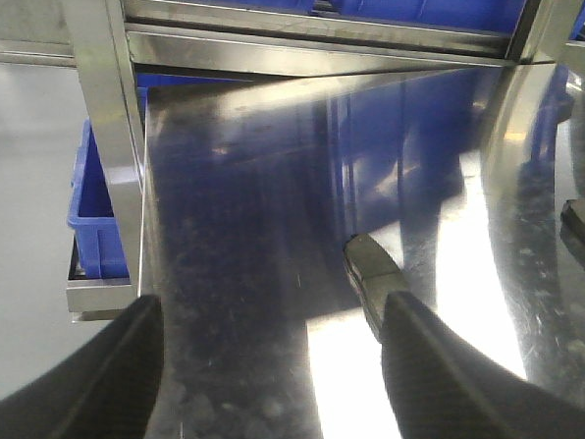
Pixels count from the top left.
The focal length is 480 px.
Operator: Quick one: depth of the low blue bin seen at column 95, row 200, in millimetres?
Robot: 888 millimetres
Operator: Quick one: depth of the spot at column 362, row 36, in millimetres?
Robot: 697 millimetres
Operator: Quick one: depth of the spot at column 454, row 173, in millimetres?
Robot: 514 millimetres
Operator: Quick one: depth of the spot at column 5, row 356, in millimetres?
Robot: 1166 millimetres
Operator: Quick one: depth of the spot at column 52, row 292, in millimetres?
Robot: 1309 millimetres
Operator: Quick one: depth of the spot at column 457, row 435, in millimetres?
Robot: 82 millimetres
